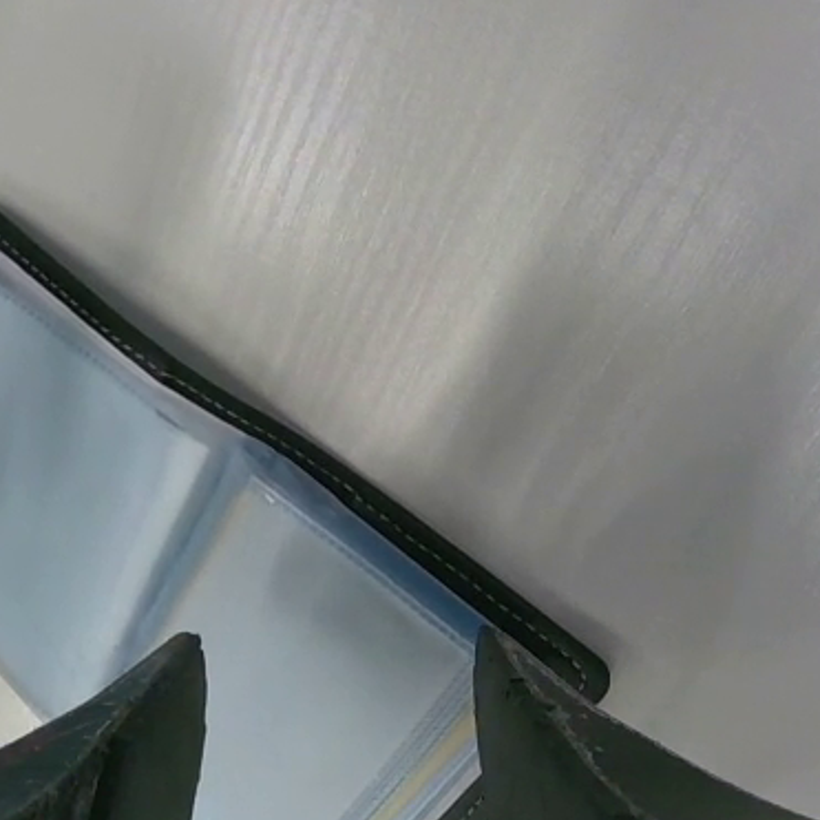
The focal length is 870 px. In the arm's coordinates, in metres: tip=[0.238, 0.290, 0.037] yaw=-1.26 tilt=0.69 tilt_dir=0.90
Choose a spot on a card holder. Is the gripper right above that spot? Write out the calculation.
Card holder: at (144, 505)
Spot straight below the gripper: (373, 620)
Offset right in the picture ≈ -0.054 m
Offset up in the picture ≈ 0.015 m
Picture right, in the arm's axes = (cos(yaw), sin(yaw)) = (cos(-1.26), sin(-1.26)) = (0.306, -0.952)
Picture up, in the arm's axes = (-sin(yaw), cos(yaw)) = (0.952, 0.306)
Move = offset right · picture right + offset up · picture up = -0.054 · (0.306, -0.952) + 0.015 · (0.952, 0.306) = (-0.002, 0.056) m
Target = tip + move = (0.238, 0.290) + (-0.002, 0.056) = (0.236, 0.346) m
Distance to move = √((-0.002)² + 0.056²) = 0.056 m
Lined up (within 0.02 m)? 0.056 ≥ 0.02, so no
